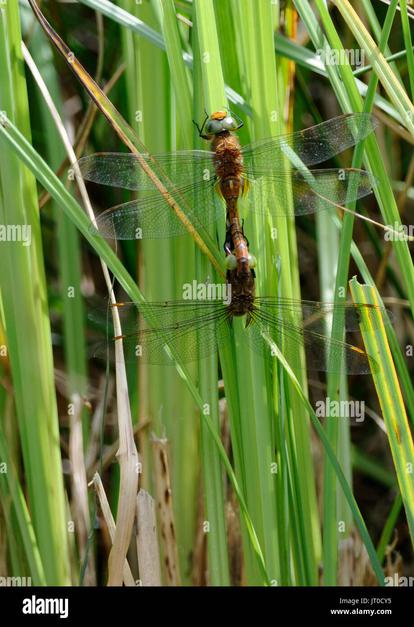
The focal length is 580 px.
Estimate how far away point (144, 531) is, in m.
0.179
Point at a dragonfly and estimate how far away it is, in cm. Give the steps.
Location: (259, 332)
Opposite edges: (88, 315), (394, 320)
Apparent span = √((394 - 88)² + (320 - 315)²) = 306 px
True span ≈ 9.2 cm
Depth = focal length × true span / apparent span = 580 × 9.2 / 306 = 17.4 cm
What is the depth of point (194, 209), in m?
0.178
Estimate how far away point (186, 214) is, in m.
0.174
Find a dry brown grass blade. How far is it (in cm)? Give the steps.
Location: (165, 511)
Opposite edges: (155, 437), (173, 585)
Apparent span = √((173 - 155)² + (585 - 437)²) = 149 px
True span ≈ 4.7 cm
Depth = focal length × true span / apparent span = 580 × 4.7 / 149 = 18.3 cm
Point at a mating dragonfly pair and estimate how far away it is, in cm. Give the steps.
Location: (204, 206)
Opposite edges: (222, 347), (242, 123)
Apparent span = √((242 - 222)² + (347 - 123)²) = 225 px
True span ≈ 6.8 cm
Depth = focal length × true span / apparent span = 580 × 6.8 / 225 = 17.5 cm
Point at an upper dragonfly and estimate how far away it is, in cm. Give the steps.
Location: (229, 178)
Opposite edges: (91, 223), (377, 123)
Apparent span = √((377 - 91)² + (223 - 123)²) = 303 px
True span ≈ 9.2 cm
Depth = focal length × true span / apparent span = 580 × 9.2 / 303 = 17.6 cm
